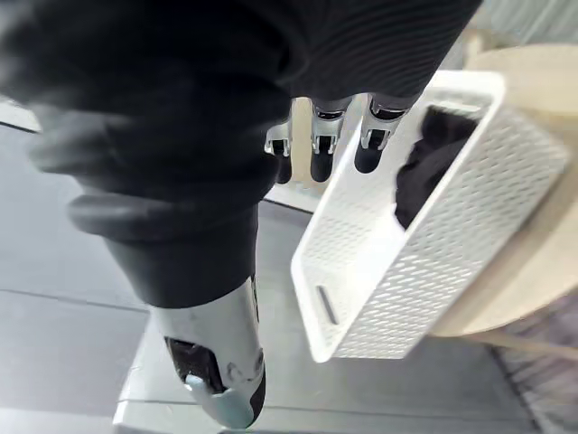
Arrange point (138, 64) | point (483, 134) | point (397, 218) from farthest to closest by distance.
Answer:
1. point (397, 218)
2. point (483, 134)
3. point (138, 64)

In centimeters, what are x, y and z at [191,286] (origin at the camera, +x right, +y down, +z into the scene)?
(-2.0, 1.3, 6.2)

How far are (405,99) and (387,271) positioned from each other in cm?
22.9

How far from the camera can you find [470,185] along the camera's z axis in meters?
0.249

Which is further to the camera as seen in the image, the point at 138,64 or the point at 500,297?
the point at 500,297

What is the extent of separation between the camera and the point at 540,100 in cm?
27.6

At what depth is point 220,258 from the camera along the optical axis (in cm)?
6.2

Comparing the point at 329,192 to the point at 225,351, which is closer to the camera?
the point at 225,351

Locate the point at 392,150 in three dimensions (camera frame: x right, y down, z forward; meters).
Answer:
(0.187, -0.128, 0.461)

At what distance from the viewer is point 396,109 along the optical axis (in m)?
0.115

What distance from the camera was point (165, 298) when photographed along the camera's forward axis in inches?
2.46

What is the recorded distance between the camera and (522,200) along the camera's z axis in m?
0.260

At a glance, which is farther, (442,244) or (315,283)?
(315,283)

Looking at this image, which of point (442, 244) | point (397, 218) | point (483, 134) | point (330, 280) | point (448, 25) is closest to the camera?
point (448, 25)

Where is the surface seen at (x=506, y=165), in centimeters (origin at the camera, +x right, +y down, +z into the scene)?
(19.8, -5.4, 24.1)

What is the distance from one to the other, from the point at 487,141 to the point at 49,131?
11.27 inches

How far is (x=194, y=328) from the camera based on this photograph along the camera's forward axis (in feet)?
0.220

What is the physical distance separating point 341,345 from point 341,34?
0.355 m

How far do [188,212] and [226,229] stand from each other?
0.034ft

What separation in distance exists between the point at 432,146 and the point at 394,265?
8.71 inches

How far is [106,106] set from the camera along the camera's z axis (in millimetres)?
41

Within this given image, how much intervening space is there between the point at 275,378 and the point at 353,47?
1.592ft

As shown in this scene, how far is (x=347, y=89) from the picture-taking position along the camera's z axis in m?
0.075
